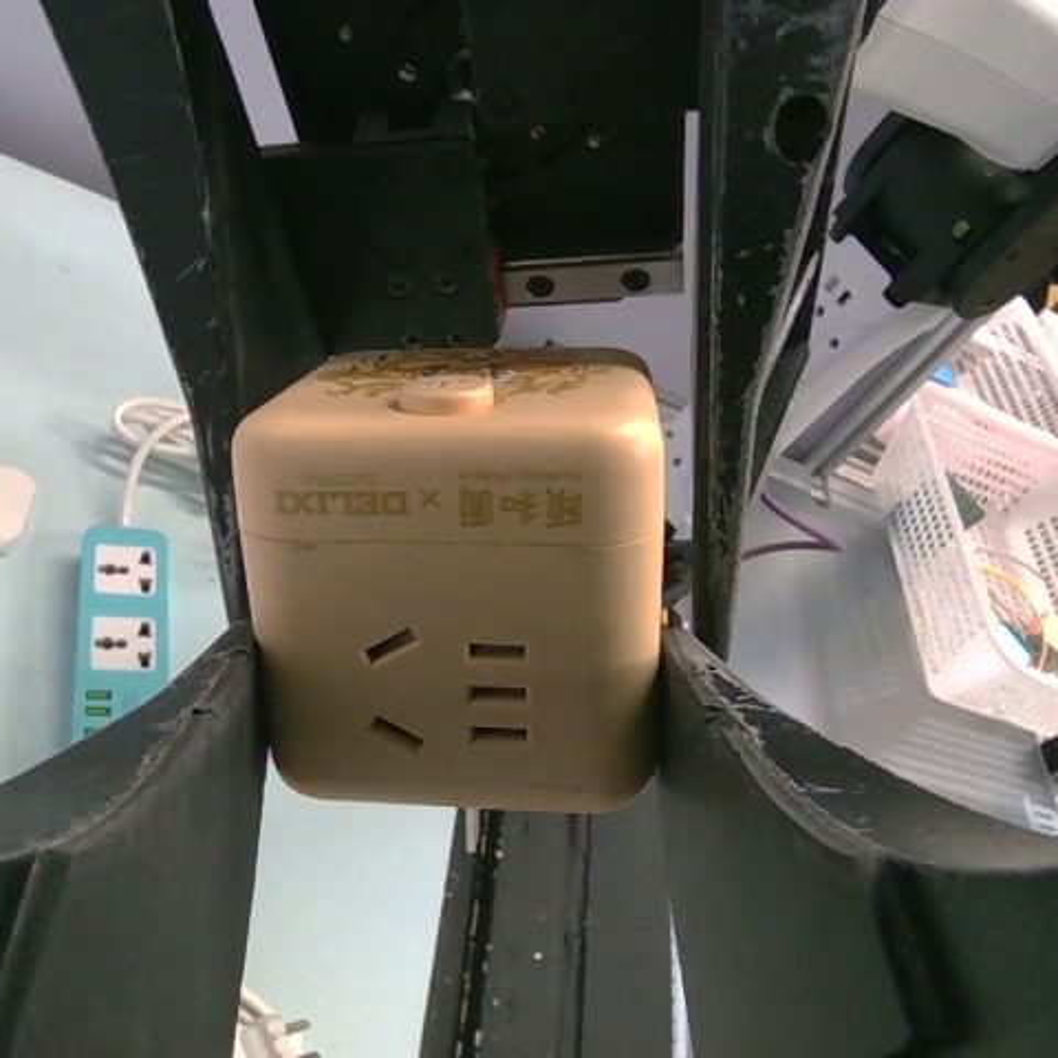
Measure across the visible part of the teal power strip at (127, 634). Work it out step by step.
Real size ≈ 4.8 cm
Edge pixels: (78, 631), (168, 637)
Size in pixels = √((168 - 78)² + (637 - 631)²) = 90 px
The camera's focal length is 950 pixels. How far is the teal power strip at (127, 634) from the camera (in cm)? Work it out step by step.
Distance from the camera = focal length × real size / size in pixels = 950 × 4.8 / 90 = 50.7 cm
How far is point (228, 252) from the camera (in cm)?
15.4
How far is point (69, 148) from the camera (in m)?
0.804
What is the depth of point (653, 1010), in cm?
54.6
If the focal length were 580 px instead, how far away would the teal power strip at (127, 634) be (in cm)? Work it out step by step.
Distance from the camera = focal length × real size / size in pixels = 580 × 4.8 / 90 = 30.9 cm
